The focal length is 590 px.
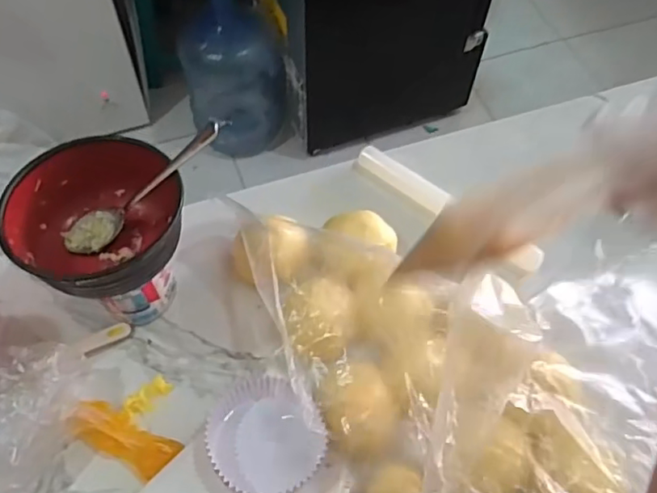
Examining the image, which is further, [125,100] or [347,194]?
[125,100]

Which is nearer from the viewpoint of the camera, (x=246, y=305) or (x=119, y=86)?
(x=246, y=305)

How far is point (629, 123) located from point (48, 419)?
46.5cm

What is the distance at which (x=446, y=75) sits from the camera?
65.09 inches

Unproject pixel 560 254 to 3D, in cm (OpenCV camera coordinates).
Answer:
(24.7, 0.8, 62.7)

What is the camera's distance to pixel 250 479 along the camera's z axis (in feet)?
1.561

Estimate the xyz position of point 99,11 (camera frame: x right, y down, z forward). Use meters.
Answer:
(-0.577, -0.592, 1.472)

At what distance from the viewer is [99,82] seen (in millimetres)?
1610

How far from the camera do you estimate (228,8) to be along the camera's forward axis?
147.8cm

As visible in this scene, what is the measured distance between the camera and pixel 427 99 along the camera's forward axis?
1.698m

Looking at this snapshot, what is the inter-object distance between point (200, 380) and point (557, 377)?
12.44 inches

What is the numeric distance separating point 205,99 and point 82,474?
1.334 meters

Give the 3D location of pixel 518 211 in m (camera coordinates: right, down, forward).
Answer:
(0.097, -0.018, 0.302)

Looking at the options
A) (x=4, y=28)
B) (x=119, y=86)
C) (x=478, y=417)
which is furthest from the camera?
(x=119, y=86)

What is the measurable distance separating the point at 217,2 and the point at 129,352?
116.6cm

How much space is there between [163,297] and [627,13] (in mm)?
2118

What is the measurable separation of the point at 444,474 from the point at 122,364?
327mm

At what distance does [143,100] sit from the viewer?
1710mm

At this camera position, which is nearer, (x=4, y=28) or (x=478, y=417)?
(x=478, y=417)

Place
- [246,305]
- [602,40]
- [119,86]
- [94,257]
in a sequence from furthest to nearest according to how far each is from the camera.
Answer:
1. [602,40]
2. [119,86]
3. [246,305]
4. [94,257]

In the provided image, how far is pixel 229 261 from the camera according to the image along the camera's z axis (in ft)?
1.923

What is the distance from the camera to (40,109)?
1.589m

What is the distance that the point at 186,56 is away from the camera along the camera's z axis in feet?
5.046
